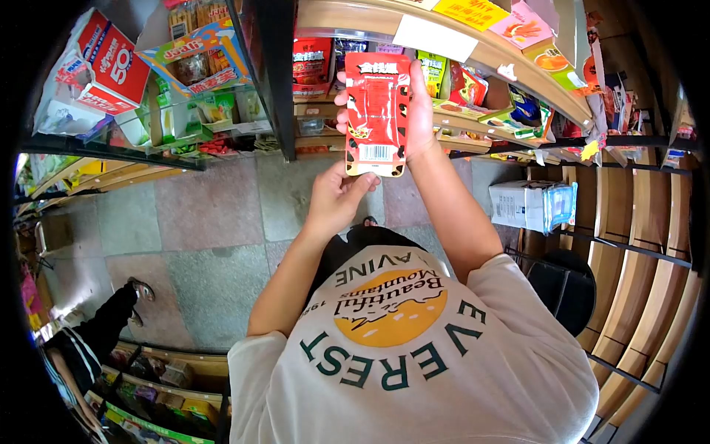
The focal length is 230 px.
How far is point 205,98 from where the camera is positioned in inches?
14.34

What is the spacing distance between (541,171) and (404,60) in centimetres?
243.9

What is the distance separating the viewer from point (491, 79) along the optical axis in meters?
0.431

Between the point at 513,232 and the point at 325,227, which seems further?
the point at 513,232

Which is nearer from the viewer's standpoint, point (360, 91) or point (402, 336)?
point (402, 336)

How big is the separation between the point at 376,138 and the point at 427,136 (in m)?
0.063

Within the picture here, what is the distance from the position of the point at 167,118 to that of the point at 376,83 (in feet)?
2.099

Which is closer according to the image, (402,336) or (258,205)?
(402,336)

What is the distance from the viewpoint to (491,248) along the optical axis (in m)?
0.268

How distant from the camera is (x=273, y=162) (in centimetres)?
112.3

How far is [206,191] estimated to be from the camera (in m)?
1.040

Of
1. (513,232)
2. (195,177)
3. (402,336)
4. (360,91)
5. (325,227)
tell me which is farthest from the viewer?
(513,232)

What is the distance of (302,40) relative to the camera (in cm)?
28.0

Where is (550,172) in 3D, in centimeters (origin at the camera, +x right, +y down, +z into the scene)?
(200.8, -50.4, 176.5)

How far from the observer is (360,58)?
20.9 centimetres

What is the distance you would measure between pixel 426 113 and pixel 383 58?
0.269 feet

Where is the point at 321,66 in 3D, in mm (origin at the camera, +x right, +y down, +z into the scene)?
(-72, -274, 336)

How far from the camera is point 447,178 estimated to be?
27.2 cm

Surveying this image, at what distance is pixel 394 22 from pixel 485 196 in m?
1.668

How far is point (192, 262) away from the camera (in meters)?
1.029

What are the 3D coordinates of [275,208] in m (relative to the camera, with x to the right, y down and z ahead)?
(-0.455, -0.054, 1.139)

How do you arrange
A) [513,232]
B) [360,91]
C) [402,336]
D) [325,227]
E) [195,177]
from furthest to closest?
1. [513,232]
2. [195,177]
3. [325,227]
4. [360,91]
5. [402,336]

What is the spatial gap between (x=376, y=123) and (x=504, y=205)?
1575mm
